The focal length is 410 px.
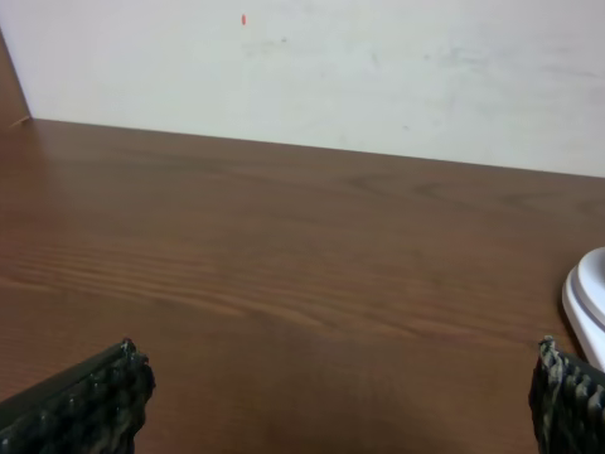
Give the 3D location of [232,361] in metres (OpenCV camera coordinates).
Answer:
(-0.047, 0.093, 0.288)

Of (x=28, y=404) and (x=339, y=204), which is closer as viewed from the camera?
(x=28, y=404)

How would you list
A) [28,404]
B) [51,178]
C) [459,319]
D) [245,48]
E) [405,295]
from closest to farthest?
[28,404]
[459,319]
[405,295]
[51,178]
[245,48]

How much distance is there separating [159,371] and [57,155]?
397 mm

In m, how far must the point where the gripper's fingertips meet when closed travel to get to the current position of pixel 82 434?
0.052

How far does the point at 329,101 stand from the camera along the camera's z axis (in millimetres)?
555

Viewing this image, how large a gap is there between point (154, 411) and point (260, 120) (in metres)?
0.423

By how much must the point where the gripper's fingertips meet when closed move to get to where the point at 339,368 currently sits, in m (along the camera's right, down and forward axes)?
(0.017, 0.064, 0.187)

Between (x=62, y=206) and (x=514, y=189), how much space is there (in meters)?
0.529

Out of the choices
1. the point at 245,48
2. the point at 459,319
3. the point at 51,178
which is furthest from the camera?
the point at 245,48

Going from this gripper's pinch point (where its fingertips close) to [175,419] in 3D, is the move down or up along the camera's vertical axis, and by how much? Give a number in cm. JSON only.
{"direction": "down", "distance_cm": 8.1}

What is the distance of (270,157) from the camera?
0.570 m

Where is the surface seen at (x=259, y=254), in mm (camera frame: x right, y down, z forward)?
(-39, 25, 388)

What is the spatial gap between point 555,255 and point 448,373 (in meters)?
0.206

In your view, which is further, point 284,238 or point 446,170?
point 446,170

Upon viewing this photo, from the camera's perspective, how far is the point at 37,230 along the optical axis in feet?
1.370

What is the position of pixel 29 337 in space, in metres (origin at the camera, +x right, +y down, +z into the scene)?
(-0.191, 0.078, 0.307)

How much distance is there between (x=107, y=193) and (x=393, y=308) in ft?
1.124

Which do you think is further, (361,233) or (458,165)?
(458,165)

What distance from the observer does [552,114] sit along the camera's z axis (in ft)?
1.678

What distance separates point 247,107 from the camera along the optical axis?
1.901ft

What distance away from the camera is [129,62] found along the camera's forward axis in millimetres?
574

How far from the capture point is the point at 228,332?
12.21 inches

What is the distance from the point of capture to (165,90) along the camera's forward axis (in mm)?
586

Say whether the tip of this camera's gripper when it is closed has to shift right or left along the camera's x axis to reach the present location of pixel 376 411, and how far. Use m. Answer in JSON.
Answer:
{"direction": "right", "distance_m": 0.038}

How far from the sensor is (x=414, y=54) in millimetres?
505

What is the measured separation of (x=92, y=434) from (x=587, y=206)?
0.562m
